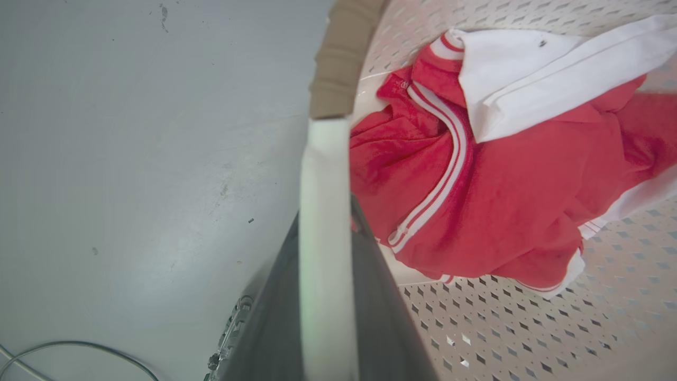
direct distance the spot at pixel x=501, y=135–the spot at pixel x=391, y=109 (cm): 9
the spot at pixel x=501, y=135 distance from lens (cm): 19
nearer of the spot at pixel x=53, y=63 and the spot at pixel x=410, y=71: spot at pixel x=410, y=71
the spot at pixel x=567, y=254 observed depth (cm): 20
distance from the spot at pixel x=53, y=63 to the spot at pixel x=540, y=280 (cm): 69
